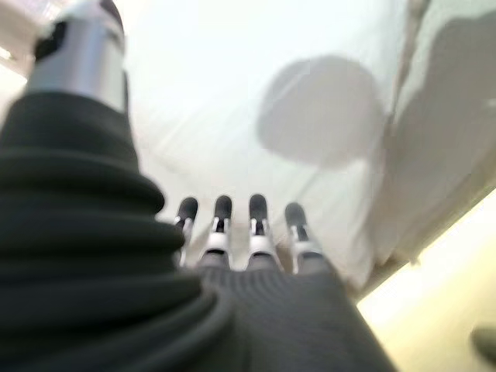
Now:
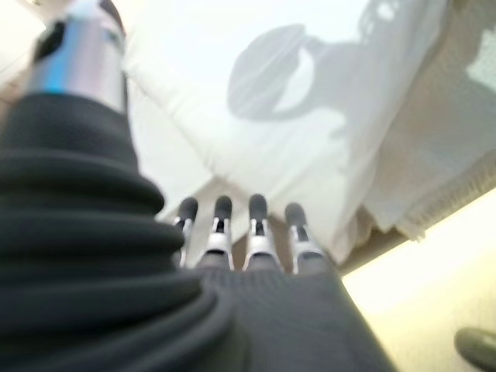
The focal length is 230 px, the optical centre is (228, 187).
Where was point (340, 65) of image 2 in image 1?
[319, 143]
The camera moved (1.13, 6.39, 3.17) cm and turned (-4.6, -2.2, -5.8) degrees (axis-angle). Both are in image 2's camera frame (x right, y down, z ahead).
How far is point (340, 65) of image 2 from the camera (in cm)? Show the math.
In image 1: (319, 143)
Lens distortion: small
Without the rotation = (319, 143) rotated by (4.6, 2.2, 5.8) degrees = (336, 133)
Disparity in y = 133 - 65 = 68 px
Pixels from centre = 133 - 187 = -54 px
Depth = (focal length * move down - pixels from centre * move ahead) / disparity = (230 * 6.39 - (-54) * 3.17) / 68 = (1469.7 - (-171.18)) / 68 = 1640.88 / 68 = 24.1 cm
